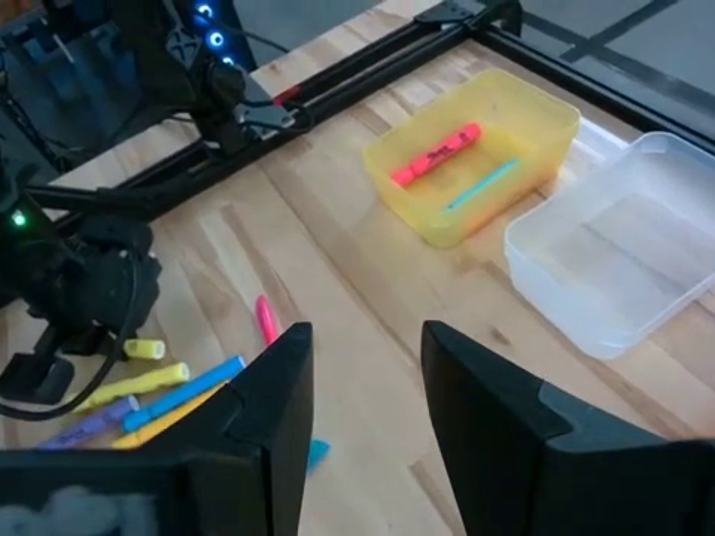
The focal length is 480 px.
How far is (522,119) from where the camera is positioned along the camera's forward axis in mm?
534

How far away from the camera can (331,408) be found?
416 mm

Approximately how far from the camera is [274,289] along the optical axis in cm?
49.8

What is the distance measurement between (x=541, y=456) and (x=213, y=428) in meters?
0.043

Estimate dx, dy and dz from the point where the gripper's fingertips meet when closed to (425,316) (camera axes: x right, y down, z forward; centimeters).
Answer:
(5.7, 2.6, 34.1)

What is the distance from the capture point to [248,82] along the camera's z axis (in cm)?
67.0

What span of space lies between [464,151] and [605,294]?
222mm

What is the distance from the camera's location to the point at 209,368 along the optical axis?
1.503 feet

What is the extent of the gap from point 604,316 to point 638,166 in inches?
5.95

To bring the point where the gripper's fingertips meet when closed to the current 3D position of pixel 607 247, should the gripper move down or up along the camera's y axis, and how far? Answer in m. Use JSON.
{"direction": "up", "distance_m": 0.036}

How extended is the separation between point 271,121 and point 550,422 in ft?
1.951

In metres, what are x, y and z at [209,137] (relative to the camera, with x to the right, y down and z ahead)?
(-0.183, -0.161, 0.589)

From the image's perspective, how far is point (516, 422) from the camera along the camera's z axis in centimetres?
7.0

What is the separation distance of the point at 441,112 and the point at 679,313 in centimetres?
30.1

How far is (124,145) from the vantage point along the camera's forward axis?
700 millimetres

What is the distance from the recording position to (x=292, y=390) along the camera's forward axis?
75mm

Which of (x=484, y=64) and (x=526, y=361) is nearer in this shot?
(x=526, y=361)

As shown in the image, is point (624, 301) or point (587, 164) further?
point (587, 164)

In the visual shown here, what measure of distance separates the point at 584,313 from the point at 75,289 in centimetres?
39.6

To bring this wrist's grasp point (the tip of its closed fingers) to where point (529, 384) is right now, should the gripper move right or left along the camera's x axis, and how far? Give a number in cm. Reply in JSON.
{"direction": "right", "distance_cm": 2.3}

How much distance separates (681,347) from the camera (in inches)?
15.55

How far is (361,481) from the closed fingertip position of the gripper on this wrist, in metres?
0.307

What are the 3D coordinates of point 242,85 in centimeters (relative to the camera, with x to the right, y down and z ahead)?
(-13.4, -21.2, 55.7)

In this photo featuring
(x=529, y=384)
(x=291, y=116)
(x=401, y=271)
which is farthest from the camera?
(x=291, y=116)

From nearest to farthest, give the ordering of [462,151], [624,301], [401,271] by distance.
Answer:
[624,301] < [401,271] < [462,151]

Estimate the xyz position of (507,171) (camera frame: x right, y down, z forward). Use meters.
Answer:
(0.139, -0.090, 0.462)

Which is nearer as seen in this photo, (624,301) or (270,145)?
(624,301)
